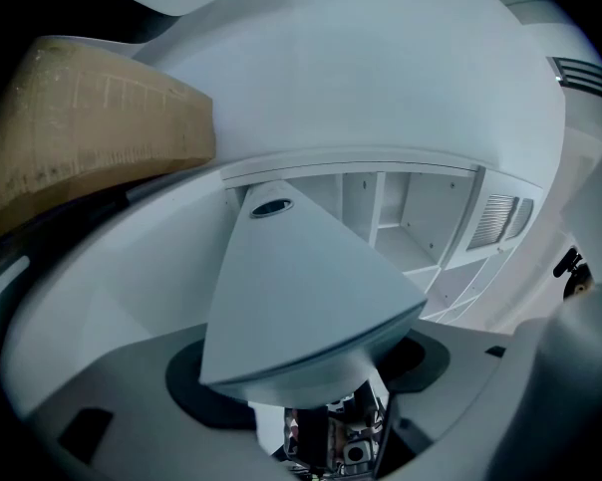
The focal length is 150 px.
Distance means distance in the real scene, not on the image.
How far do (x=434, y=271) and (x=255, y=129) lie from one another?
2.223 feet

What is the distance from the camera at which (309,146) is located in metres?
0.377

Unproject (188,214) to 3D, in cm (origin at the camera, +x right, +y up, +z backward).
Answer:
(-12.3, 2.9, -14.4)

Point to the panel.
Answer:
(297, 301)

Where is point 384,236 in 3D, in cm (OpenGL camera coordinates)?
(29.7, 1.5, -49.3)

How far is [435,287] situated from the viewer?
678mm

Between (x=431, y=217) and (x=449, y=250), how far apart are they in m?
0.111

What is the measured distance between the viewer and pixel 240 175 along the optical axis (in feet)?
0.715

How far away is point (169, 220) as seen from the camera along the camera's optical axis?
118mm

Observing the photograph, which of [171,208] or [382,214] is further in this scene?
[382,214]

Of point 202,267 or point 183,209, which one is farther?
point 202,267

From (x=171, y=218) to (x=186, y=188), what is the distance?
1.68 inches

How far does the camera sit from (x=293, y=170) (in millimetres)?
215

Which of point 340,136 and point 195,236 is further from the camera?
point 340,136

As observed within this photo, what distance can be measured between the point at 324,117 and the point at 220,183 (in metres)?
0.332

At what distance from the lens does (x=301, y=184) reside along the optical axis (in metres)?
0.457

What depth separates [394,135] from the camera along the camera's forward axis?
0.353m

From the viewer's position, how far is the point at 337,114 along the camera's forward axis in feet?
1.091
